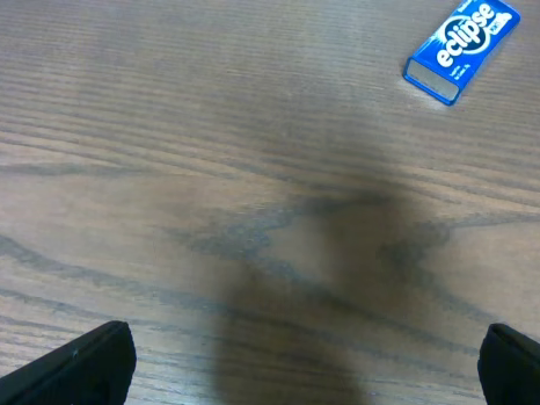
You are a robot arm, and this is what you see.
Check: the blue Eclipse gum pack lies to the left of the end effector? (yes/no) no
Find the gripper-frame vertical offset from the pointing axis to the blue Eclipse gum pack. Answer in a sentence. Go 5.0 cm up.
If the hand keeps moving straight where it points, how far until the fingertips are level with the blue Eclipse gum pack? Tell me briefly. 17.1 cm more.
